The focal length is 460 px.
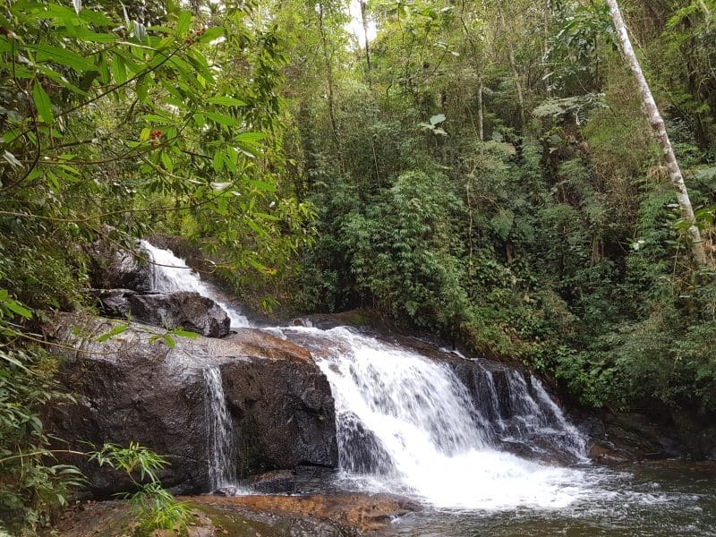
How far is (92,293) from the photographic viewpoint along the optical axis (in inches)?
293

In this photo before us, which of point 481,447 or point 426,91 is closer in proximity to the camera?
point 481,447

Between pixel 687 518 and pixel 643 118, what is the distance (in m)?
7.98

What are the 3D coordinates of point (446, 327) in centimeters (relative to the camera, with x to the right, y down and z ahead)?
(215, 143, 1115)

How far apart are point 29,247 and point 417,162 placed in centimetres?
1027

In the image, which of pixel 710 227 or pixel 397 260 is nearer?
pixel 710 227

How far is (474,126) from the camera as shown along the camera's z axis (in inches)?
569

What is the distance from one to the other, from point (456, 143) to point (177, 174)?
11997 mm

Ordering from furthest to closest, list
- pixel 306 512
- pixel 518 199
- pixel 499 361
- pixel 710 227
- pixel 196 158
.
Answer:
pixel 518 199 > pixel 499 361 > pixel 710 227 > pixel 306 512 > pixel 196 158

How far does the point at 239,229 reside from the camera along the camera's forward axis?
316cm

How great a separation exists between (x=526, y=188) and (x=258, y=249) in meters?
11.7

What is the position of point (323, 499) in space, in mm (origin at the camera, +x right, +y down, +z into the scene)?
(-447, 3003, 5930)

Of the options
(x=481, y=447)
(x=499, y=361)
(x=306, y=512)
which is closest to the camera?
(x=306, y=512)

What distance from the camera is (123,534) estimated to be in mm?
3898

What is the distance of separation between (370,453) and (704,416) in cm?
660

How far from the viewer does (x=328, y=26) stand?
1229 centimetres

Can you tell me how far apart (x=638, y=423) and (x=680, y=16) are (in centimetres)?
853

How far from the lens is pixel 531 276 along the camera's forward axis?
12.6 meters

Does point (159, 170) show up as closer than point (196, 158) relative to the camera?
Yes

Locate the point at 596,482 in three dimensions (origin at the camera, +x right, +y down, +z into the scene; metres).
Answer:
(3.76, 3.38, 7.20)

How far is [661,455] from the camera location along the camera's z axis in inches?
340

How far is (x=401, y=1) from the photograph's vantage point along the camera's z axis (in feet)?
12.0

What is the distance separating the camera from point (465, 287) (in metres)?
11.9
